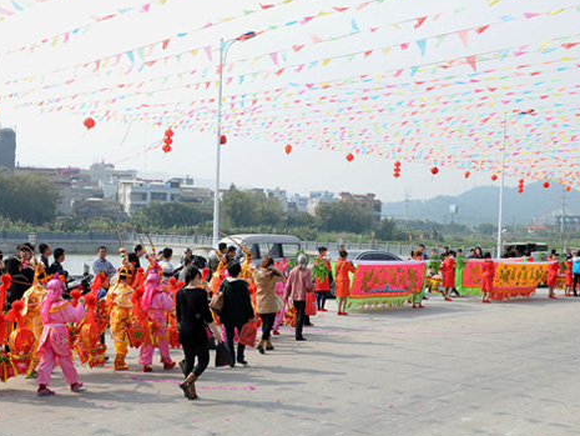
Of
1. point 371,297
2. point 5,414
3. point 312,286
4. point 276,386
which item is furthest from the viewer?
point 371,297

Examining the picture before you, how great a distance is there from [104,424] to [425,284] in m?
17.5

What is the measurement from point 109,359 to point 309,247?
87.7 feet

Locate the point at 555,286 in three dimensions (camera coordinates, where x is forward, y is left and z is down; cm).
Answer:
(2700, -911, 236)

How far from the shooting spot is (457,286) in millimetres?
24720

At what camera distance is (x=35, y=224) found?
7460cm

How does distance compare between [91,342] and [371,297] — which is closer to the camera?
[91,342]

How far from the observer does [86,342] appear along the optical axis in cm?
1052

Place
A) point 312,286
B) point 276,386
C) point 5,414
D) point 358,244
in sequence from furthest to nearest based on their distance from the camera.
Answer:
point 358,244, point 312,286, point 276,386, point 5,414

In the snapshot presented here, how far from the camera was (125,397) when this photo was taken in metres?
9.07

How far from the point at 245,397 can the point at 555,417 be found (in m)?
3.41

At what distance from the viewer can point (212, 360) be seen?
1191cm

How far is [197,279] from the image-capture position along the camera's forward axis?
9.15 meters

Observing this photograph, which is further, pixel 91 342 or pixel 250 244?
pixel 250 244

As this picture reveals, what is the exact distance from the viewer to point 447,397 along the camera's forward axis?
912 centimetres

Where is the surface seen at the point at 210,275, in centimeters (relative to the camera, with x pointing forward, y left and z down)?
(1423, 143, 104)

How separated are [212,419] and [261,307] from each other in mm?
4822

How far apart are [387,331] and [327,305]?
555 cm

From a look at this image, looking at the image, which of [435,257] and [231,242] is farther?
[435,257]

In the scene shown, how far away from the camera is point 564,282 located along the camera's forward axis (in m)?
27.2

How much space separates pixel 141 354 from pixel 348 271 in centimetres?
901

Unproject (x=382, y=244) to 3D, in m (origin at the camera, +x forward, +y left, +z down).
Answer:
(50.42, -5.89, 1.69)

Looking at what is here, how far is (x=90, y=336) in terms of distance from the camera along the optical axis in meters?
10.5
